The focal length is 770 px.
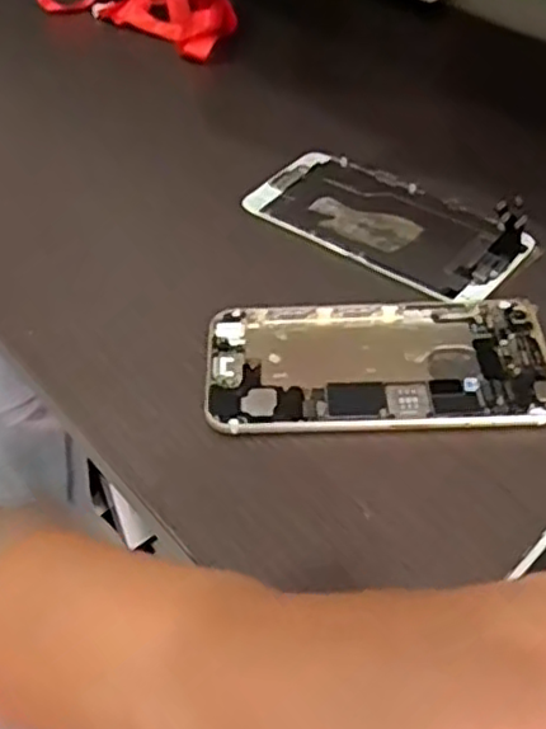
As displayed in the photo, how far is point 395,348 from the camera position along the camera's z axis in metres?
0.322

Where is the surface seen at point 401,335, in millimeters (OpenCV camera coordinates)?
(55, -12, 328)

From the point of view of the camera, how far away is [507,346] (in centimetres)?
31.9

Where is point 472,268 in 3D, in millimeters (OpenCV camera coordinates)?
(90, -43, 350)

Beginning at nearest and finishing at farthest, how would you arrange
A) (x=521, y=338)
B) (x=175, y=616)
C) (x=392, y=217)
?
(x=175, y=616)
(x=521, y=338)
(x=392, y=217)

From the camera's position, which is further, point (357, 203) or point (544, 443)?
point (357, 203)

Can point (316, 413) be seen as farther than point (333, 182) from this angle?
No

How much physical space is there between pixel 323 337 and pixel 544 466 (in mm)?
104

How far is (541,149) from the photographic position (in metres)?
0.435

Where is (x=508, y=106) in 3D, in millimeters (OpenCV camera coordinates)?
(142, -156, 469)

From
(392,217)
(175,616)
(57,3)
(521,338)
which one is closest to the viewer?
(175,616)

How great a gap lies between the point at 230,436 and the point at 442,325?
10.7 centimetres

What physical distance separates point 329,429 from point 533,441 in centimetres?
7.5

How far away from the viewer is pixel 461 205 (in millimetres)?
391

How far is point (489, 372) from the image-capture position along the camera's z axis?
1.019 feet

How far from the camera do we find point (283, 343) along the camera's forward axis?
12.84 inches

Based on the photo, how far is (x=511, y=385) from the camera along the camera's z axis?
303 mm

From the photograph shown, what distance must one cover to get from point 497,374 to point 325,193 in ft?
0.457

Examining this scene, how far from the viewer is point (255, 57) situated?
0.514 metres

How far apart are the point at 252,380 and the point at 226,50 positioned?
29.8 cm

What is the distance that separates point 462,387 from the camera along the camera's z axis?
302 mm

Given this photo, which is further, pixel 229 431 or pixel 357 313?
pixel 357 313

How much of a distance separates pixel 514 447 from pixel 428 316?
0.075 m
